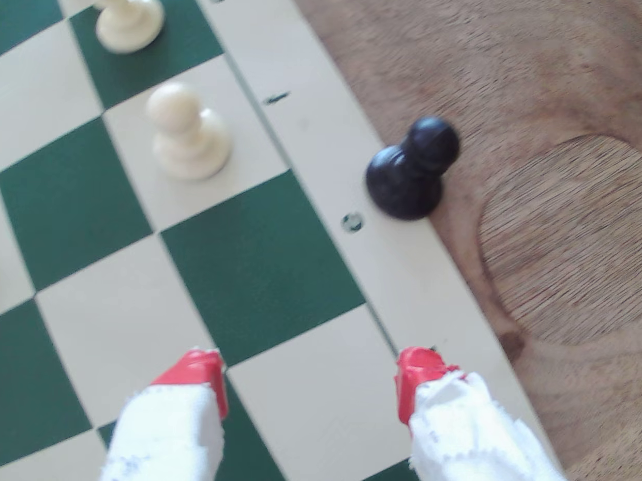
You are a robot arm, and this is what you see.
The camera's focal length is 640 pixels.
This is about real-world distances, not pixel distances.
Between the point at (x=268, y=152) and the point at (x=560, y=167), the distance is 3.0 in.
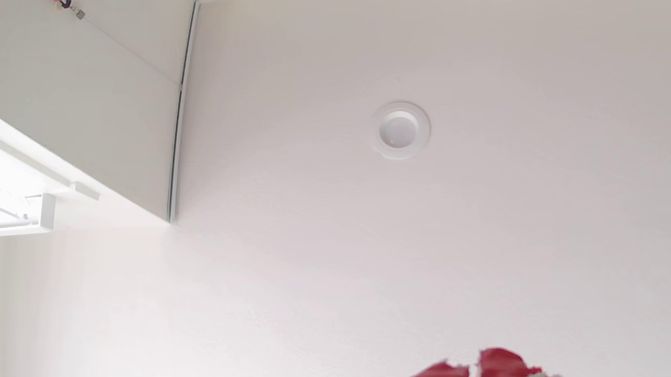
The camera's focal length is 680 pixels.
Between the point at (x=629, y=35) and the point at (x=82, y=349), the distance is 46.3 in.
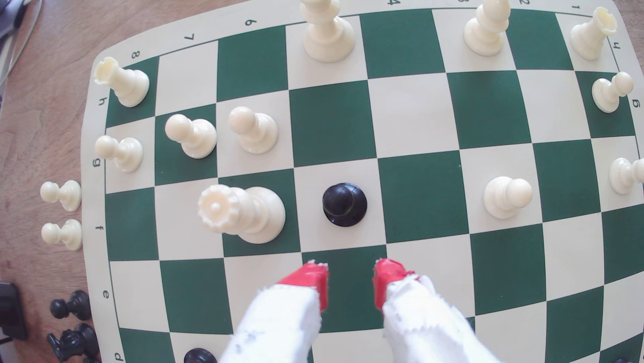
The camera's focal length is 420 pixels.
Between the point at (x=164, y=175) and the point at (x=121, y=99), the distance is 2.0 in.
